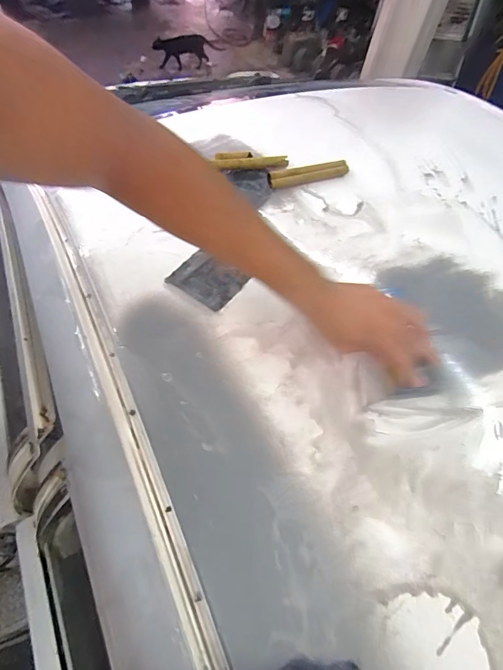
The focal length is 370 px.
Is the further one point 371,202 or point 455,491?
point 371,202

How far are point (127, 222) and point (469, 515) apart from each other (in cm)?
57.5

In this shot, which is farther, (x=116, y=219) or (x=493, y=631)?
(x=116, y=219)

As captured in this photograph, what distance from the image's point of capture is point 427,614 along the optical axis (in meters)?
0.329

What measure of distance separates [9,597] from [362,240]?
147.1cm

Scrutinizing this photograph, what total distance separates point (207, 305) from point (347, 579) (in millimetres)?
334

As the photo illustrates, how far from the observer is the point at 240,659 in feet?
1.044

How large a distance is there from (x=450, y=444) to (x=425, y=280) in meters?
0.226

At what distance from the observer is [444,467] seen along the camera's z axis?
39.4 centimetres

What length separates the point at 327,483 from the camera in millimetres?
381

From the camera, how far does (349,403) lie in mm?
423

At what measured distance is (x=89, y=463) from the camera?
41.0cm

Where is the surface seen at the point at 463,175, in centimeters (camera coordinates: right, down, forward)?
(37.2, -28.2, 65.4)

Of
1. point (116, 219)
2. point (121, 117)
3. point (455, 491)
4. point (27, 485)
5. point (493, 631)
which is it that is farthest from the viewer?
point (27, 485)

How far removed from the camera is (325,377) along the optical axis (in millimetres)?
437

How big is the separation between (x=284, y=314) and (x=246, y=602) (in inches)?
12.10

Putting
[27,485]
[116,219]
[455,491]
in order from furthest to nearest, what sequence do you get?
[27,485]
[116,219]
[455,491]

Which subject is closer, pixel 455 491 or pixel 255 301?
pixel 455 491

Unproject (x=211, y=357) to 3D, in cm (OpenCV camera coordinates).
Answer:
(-4.9, 2.7, 45.1)

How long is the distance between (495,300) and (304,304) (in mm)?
295

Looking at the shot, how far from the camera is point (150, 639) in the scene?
0.334 metres

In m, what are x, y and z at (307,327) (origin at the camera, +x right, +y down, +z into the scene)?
(0.069, -0.009, 0.465)

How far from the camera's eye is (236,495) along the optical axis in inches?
14.95
